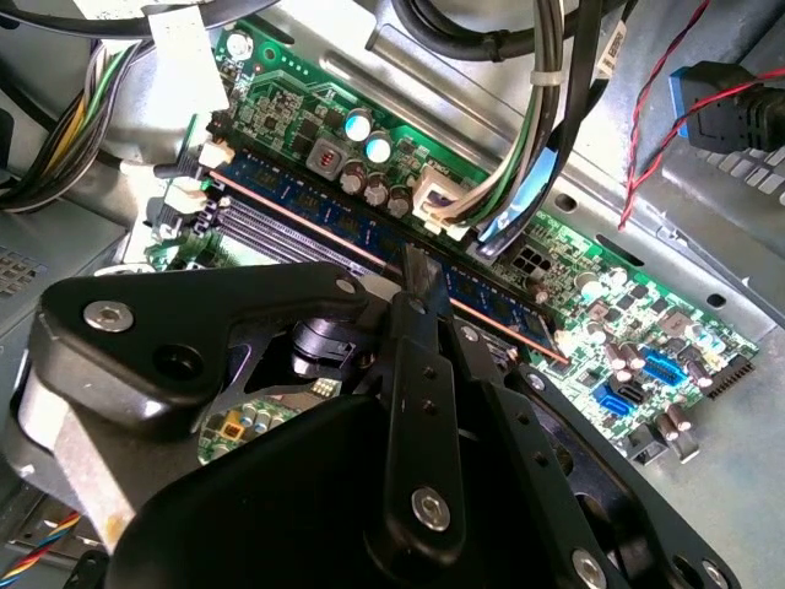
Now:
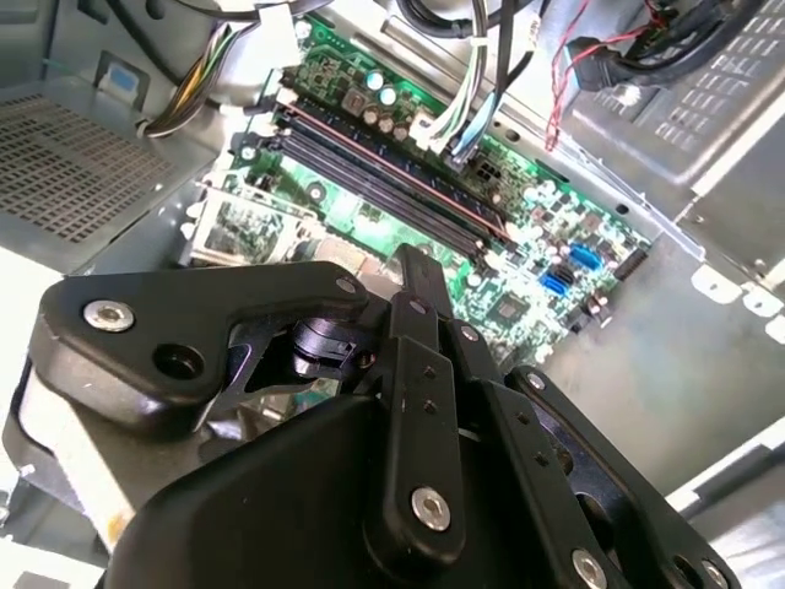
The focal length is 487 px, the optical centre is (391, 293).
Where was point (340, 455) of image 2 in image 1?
on the gripper
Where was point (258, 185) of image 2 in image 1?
hidden
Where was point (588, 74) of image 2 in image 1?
[715, 125]
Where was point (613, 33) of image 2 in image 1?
[730, 54]
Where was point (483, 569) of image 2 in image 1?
on the gripper
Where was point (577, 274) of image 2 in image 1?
[646, 387]
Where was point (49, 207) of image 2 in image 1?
out of view
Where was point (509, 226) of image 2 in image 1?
[559, 334]
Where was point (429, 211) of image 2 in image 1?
hidden
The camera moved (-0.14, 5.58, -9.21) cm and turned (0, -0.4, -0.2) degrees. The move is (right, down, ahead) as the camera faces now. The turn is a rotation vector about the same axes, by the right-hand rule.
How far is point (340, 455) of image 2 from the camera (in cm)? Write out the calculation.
In image 1: it moves with the camera, so can't triangulate
Depth ≈ 7.3 cm
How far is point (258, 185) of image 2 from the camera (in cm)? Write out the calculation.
In image 1: hidden, so can't triangulate
Depth ≈ 27.7 cm
